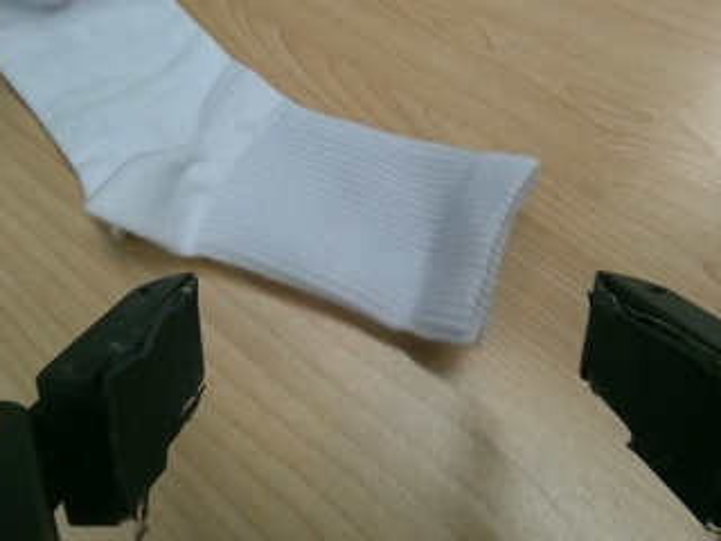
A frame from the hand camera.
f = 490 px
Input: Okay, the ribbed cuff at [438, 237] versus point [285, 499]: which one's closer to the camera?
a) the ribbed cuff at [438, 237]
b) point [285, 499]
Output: b) point [285, 499]
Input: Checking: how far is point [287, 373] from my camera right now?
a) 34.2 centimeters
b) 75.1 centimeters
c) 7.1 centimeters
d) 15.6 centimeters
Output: d) 15.6 centimeters
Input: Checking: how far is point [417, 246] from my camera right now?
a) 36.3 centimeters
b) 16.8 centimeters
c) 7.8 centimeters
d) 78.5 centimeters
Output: b) 16.8 centimeters
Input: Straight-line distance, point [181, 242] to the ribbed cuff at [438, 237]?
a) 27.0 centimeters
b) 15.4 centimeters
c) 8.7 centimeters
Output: c) 8.7 centimeters
